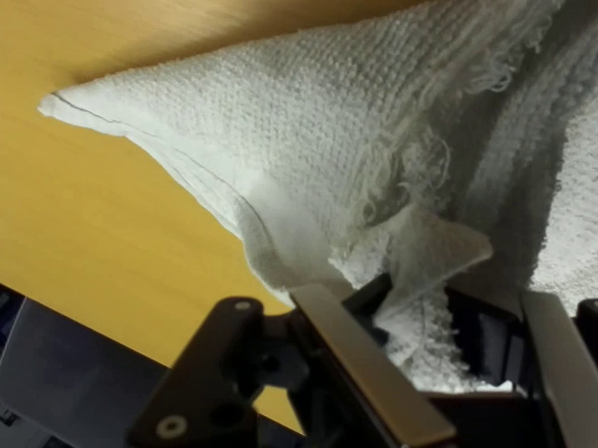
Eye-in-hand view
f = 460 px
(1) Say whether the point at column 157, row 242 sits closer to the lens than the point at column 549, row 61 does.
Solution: No.
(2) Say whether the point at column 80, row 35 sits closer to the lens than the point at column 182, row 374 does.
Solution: No.
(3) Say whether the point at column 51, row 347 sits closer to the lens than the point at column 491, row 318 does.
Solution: No.
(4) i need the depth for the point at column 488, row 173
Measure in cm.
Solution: 16 cm.
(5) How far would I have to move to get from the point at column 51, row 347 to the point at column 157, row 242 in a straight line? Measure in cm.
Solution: 52 cm.
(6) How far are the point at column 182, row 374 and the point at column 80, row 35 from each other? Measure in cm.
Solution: 28 cm.
